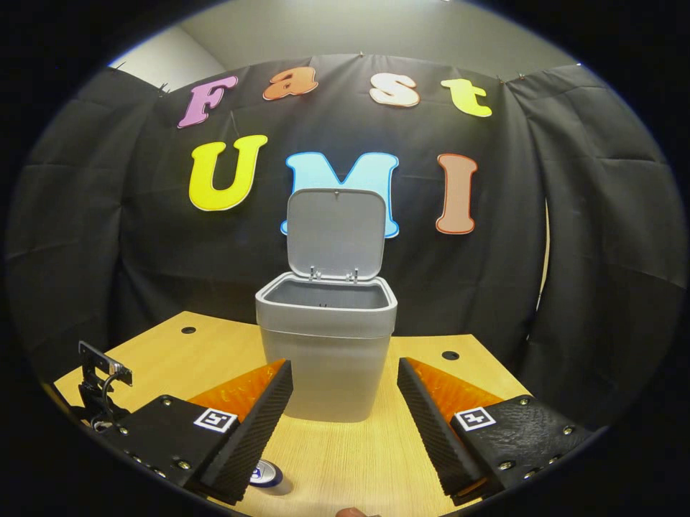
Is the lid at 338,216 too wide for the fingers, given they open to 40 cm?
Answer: Nope
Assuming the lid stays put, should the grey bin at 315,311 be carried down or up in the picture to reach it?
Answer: Up
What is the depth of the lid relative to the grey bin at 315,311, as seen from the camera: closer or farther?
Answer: Farther
